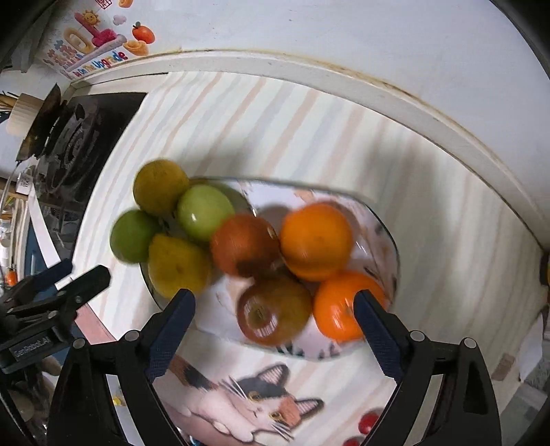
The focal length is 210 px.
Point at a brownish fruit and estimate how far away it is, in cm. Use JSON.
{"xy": [245, 245], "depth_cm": 14.7}
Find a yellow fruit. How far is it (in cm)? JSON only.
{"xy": [161, 182], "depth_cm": 16.7}
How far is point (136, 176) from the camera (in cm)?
16.6
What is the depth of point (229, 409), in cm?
20.0
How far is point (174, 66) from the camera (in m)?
0.27
